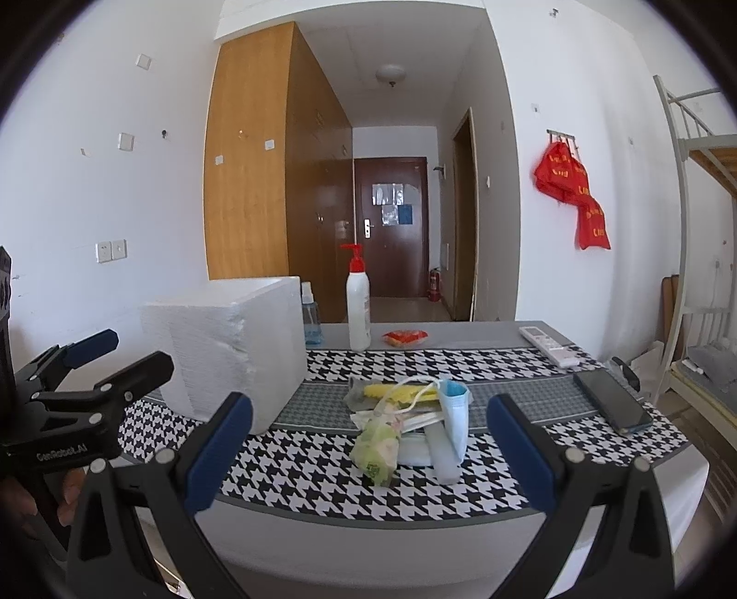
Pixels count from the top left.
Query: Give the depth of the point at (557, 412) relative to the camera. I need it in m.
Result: 0.30
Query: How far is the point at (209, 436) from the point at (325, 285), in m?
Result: 2.37
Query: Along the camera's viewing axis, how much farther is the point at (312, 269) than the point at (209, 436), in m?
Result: 1.96
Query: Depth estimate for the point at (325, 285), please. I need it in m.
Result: 2.40
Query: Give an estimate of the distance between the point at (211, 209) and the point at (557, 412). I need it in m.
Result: 1.90
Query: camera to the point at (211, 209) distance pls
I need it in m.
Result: 1.49
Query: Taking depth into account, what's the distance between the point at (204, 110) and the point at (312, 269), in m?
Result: 1.44
